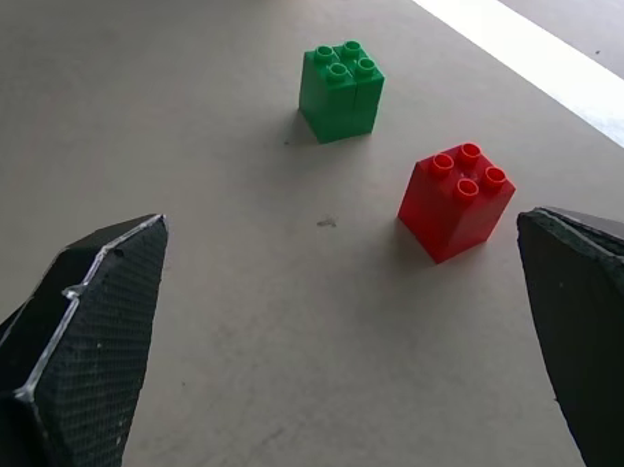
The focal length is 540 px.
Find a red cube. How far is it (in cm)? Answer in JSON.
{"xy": [457, 197], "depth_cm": 21.1}
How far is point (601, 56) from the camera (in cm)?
35.7
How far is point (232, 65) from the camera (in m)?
0.314
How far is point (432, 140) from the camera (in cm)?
28.5
